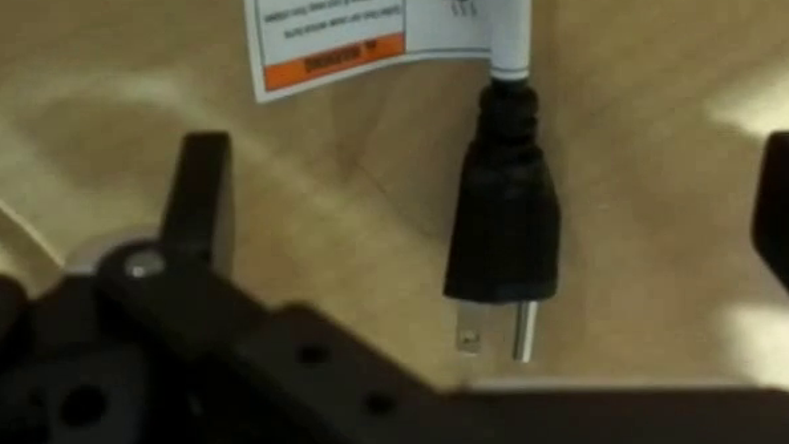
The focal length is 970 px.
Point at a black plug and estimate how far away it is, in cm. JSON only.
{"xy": [505, 243], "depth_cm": 21.5}
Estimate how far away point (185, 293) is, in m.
0.11
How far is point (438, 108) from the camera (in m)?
0.22
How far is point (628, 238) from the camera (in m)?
0.23
